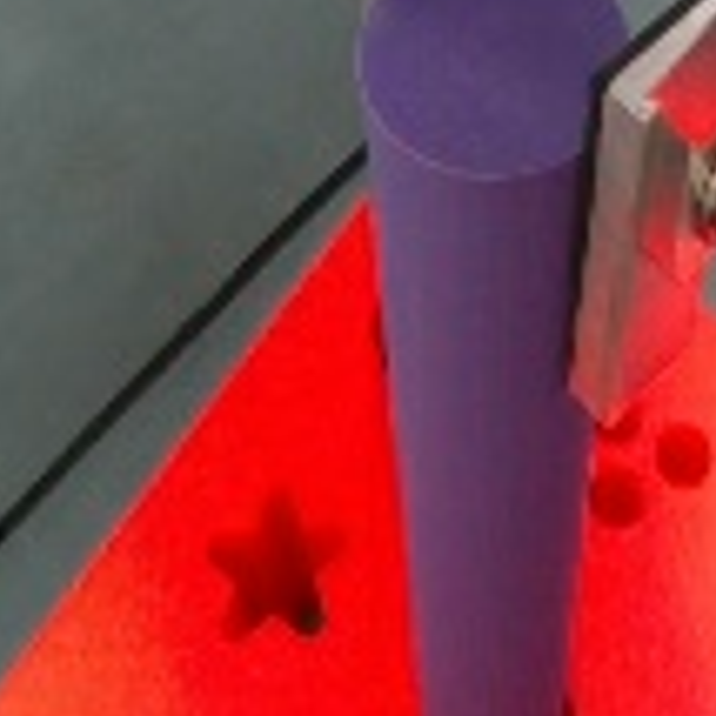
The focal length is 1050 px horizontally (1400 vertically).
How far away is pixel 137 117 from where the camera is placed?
1.245 feet

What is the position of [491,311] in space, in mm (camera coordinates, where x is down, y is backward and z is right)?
(-4, -130, 17)

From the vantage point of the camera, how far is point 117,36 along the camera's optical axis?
378 millimetres

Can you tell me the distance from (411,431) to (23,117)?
0.25 meters

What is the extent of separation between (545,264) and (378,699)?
143 mm

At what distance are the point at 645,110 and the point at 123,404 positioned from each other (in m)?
0.29

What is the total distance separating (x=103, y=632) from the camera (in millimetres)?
270

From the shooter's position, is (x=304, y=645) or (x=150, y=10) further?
(x=150, y=10)

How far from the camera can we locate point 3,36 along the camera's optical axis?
0.36 metres

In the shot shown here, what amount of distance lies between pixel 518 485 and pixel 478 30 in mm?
52

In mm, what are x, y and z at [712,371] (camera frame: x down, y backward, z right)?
(3, -282, 98)

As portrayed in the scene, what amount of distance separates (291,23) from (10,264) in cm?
12.4

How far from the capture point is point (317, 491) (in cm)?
28.2

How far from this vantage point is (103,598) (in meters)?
0.28

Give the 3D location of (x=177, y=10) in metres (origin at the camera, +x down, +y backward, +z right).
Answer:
(-0.092, -0.387, -0.063)

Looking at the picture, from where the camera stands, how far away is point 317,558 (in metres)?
0.28

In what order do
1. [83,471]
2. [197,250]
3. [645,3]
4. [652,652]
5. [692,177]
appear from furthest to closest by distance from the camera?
[645,3]
[197,250]
[83,471]
[652,652]
[692,177]

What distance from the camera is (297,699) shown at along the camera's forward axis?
0.827 ft

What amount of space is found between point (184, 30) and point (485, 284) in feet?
0.93

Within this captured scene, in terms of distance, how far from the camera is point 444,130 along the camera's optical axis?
121 millimetres

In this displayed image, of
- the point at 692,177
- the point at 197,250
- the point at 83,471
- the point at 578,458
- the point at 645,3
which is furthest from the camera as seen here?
the point at 645,3

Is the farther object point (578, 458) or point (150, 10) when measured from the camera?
point (150, 10)
